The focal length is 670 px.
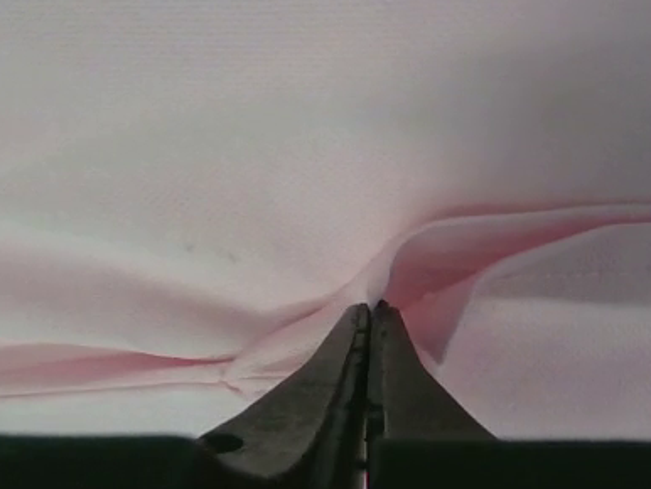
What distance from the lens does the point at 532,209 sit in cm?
14.5

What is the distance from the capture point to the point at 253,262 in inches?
6.54

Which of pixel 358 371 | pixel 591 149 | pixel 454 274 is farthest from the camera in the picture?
pixel 454 274

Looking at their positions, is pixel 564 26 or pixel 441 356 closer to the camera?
pixel 564 26

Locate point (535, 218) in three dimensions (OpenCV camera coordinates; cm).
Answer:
(4.7, -0.6, 14.4)

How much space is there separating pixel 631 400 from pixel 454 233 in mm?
66

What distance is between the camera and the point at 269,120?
0.483 ft

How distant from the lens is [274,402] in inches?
3.62

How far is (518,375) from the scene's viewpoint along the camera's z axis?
16.5cm

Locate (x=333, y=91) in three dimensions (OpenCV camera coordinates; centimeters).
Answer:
(0.2, -3.2, 14.1)

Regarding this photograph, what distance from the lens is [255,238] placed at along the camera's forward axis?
16.3 centimetres

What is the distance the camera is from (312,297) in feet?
0.554

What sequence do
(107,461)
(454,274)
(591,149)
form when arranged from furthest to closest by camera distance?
(454,274)
(591,149)
(107,461)

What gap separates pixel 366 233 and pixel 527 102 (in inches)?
1.88

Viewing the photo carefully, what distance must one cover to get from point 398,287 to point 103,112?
7.8 cm

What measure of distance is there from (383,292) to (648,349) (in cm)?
6.6

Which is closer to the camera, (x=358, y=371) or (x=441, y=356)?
(x=358, y=371)

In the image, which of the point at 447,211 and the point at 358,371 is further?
the point at 447,211

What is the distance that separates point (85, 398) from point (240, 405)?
0.161 feet

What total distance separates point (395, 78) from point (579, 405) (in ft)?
0.319

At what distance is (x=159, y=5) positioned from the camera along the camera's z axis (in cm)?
13.9

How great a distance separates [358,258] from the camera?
0.160 metres

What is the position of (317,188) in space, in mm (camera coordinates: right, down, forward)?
(-1, -13, 153)
